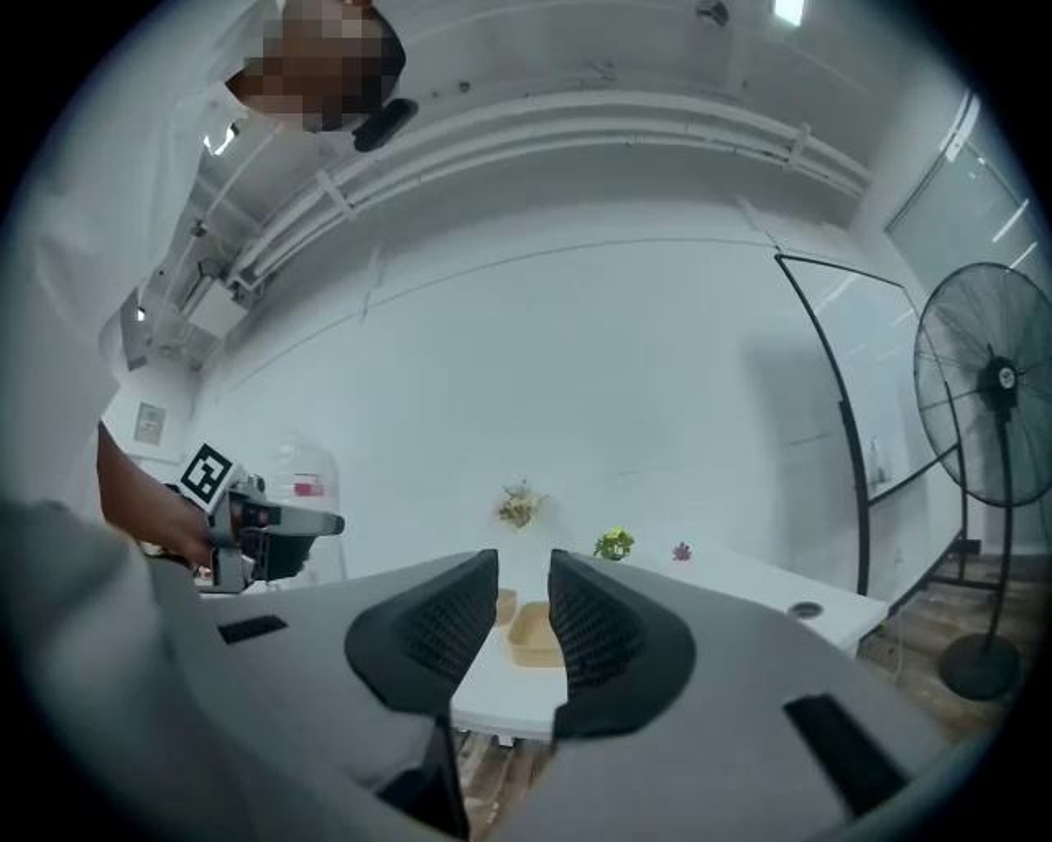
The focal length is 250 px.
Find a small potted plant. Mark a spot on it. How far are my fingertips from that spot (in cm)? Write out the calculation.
Where the fingertips would meet: pixel (512, 542), depth ≈ 10.7 cm
Small potted plant: pixel (520, 504), depth ≈ 71.8 cm
Ahead = object depth − fingertip depth = 71.8 − 10.7 = 61.1 cm
Right of the fingertips ≈ -1.6 cm
Down from the fingertips ≈ 18.0 cm
Total distance = √(ahead² + right² + down²) = √(61.1² + (-1.6)² + 18.0²) = 63.7 cm
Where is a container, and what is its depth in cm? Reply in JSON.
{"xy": [531, 635], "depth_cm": 39.3}
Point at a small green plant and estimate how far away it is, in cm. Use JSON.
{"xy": [615, 545], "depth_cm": 64.2}
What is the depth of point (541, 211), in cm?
126.1
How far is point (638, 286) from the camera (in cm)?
99.7
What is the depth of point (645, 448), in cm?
83.5
